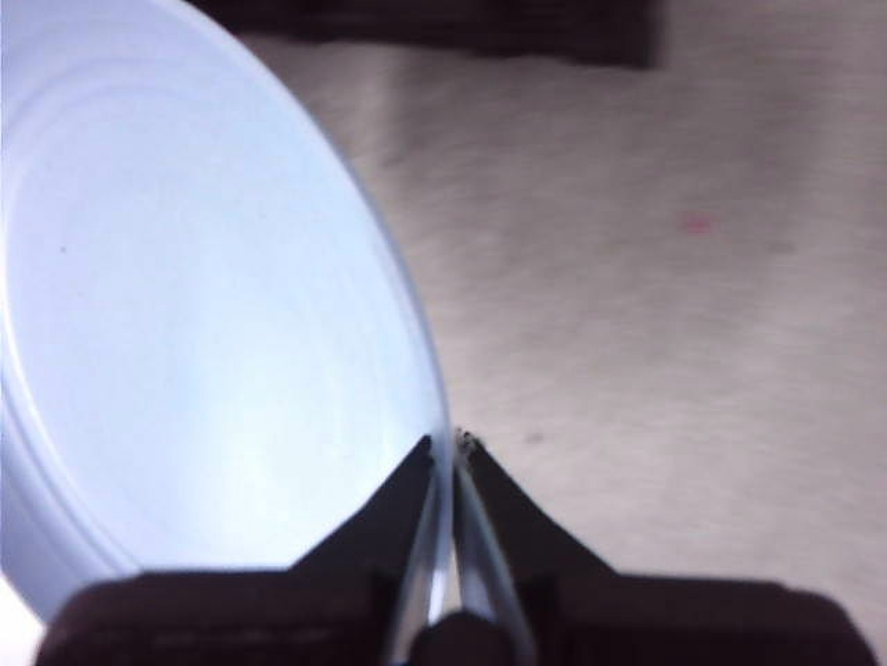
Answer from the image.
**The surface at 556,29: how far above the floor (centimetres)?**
2.2 cm

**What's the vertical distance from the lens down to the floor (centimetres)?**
31.7 cm

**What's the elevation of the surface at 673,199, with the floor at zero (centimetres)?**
0.0 cm

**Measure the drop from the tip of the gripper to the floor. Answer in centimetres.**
19.5 cm

